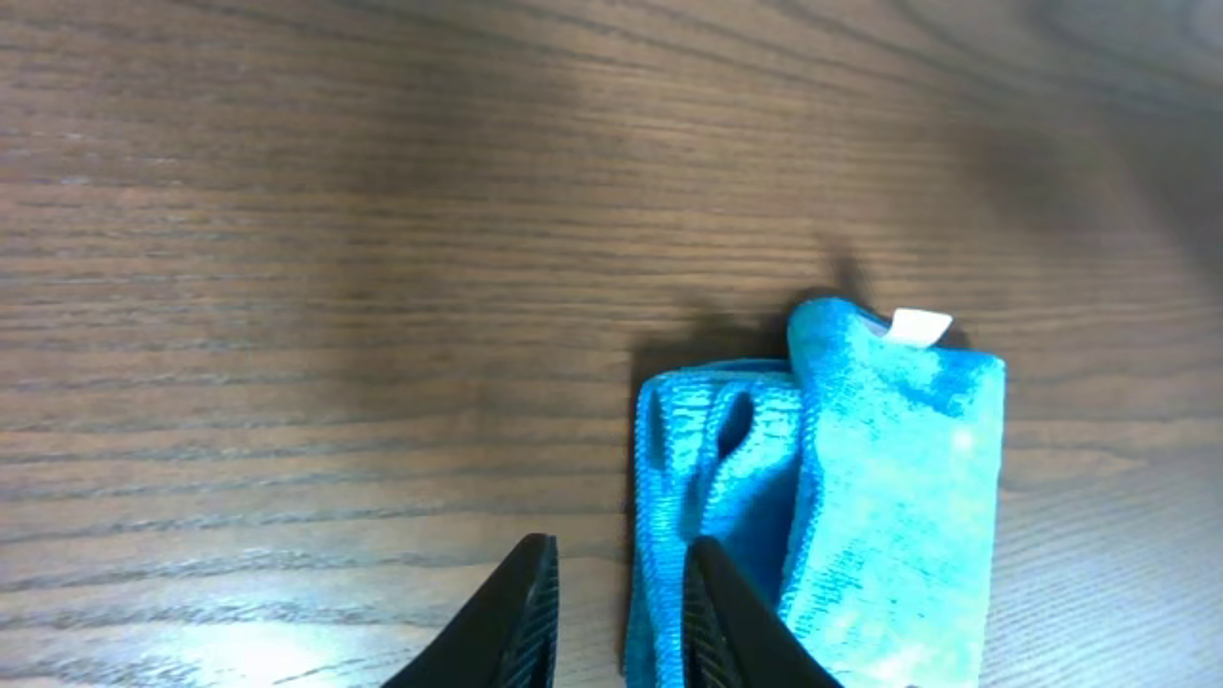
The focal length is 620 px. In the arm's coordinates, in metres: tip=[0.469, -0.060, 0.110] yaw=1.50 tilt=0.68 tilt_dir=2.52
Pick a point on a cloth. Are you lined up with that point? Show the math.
Cloth: at (826, 465)
Where the gripper would land, going straight down: (474, 481)
Offset right in the picture ≈ 0.103 m
Offset up in the picture ≈ 0.007 m
Picture right, in the arm's axes = (cos(yaw), sin(yaw)) = (cos(1.50), sin(1.50)) = (0.071, 0.997)
Picture up, in the arm's axes = (-sin(yaw), cos(yaw)) = (-0.997, 0.071)
Move = offset right × picture right + offset up × picture up = 0.103 × (0.071, 0.997) + 0.007 × (-0.997, 0.071) = (0.000, 0.103) m
New position = tip + move = (0.469, -0.060) + (0.000, 0.103) = (0.469, 0.043) m
Distance to move = √(0.000² + 0.103²) = 0.103 m
Lined up (within 0.02 m)? 0.103 ≥ 0.02, so no
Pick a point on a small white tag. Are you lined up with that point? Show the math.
Small white tag: at (920, 325)
Where the gripper would land, going straight down: (474, 481)
Offset right in the picture ≈ 0.160 m
Offset up in the picture ≈ 0.057 m
Picture right, in the arm's axes = (cos(yaw), sin(yaw)) = (cos(1.50), sin(1.50)) = (0.071, 0.997)
Picture up, in the arm's axes = (-sin(yaw), cos(yaw)) = (-0.997, 0.071)
Move = offset right × picture right + offset up × picture up = 0.160 × (0.071, 0.997) + 0.057 × (-0.997, 0.071) = (-0.045, 0.164) m
New position = tip + move = (0.469, -0.060) + (-0.045, 0.164) = (0.424, 0.104) m
Distance to move = √((-0.045)² + 0.164²) = 0.170 m
Lined up (within 0.02 m)? 0.170 ≥ 0.02, so no
